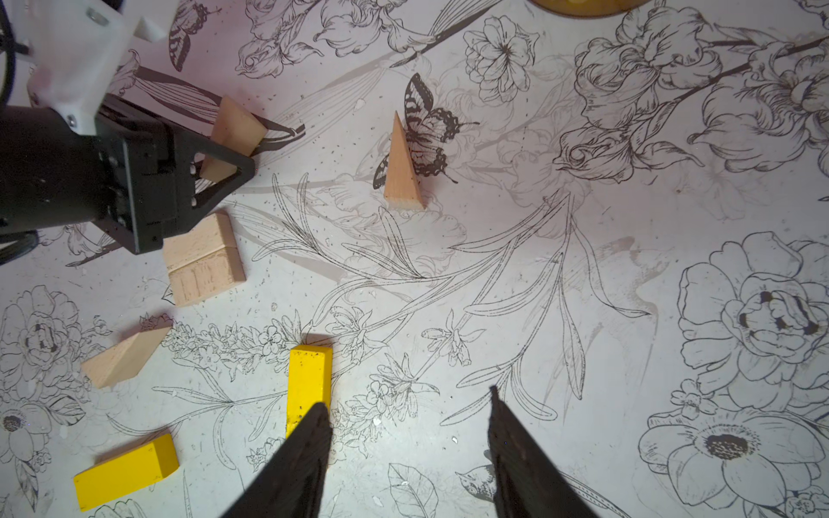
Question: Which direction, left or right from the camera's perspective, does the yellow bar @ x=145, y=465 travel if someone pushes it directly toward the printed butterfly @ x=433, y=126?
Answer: Right

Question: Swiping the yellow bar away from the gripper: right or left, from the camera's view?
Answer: Left

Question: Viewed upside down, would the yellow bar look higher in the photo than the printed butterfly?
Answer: Yes

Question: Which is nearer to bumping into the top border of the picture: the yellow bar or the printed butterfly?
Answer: The printed butterfly

